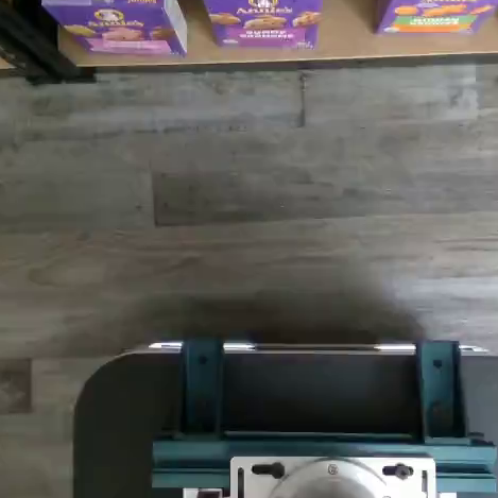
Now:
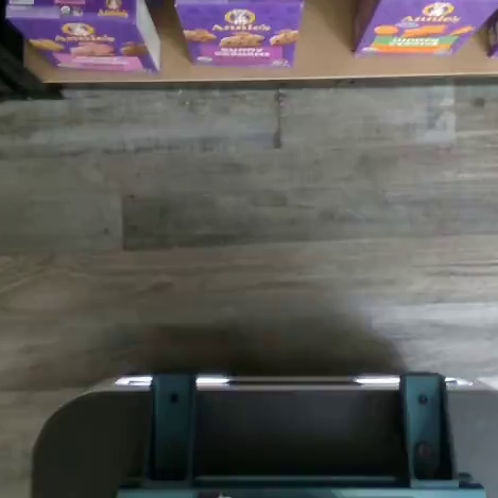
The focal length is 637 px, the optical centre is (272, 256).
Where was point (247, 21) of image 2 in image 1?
[270, 4]
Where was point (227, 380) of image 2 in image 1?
[253, 346]
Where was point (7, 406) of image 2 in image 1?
[48, 373]
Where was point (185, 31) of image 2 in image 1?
[211, 15]
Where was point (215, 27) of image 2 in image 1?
[239, 10]
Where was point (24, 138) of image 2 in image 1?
[61, 120]
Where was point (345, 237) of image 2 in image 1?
[368, 213]
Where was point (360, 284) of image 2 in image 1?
[382, 258]
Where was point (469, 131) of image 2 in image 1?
[491, 108]
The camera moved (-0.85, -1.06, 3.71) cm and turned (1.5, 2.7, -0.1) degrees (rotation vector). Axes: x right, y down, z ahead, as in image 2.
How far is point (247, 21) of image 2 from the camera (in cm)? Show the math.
In image 1: (270, 4)
Lens distortion: small
Without the rotation = (270, 4) rotated by (-1.5, -2.7, 0.1) degrees = (241, 23)
Disparity in x = 241 - 247 = -6 px, too small to triangulate
Estimated depth: about 73.6 cm
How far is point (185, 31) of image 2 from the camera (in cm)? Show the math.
In image 1: (211, 15)
Lens distortion: small
Without the rotation = (211, 15) rotated by (-1.5, -2.7, 0.1) degrees = (182, 32)
Disparity in x = 182 - 185 = -3 px, too small to triangulate
Estimated depth: about 76.9 cm
